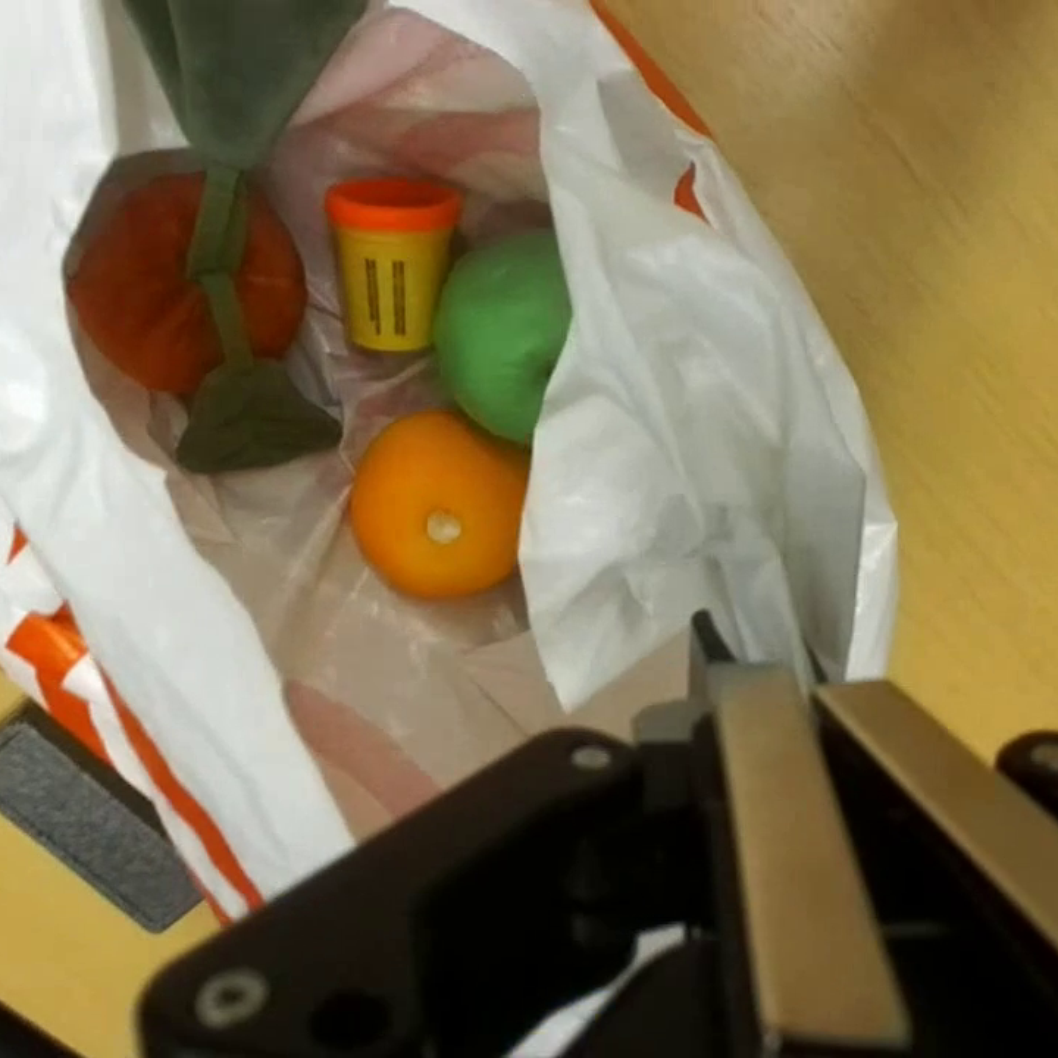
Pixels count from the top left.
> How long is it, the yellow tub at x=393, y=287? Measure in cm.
Roughly 6.3 cm
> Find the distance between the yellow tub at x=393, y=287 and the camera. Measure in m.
Roughly 0.381 m
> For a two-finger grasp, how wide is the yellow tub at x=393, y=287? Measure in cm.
Roughly 3.8 cm
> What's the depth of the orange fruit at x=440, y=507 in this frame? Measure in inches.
Roughly 15.9 in
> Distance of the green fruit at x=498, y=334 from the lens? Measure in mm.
Roughly 366 mm
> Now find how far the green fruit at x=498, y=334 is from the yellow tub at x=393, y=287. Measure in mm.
Roughly 45 mm
